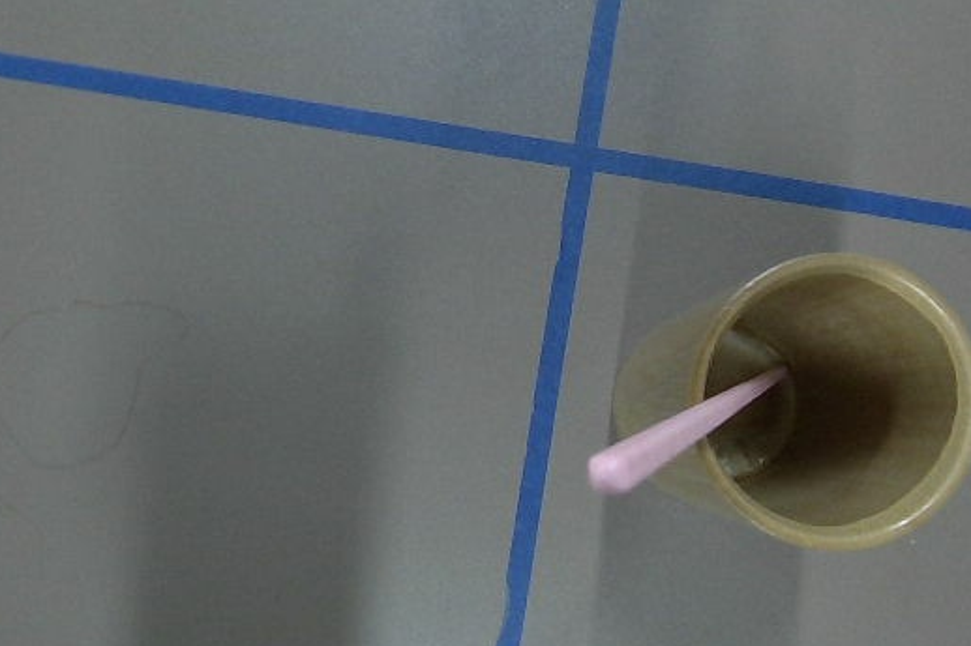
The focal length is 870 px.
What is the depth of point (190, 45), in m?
0.361
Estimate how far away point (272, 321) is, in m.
0.360
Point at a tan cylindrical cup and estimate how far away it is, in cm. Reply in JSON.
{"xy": [844, 459], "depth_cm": 29.6}
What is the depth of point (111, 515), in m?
0.357
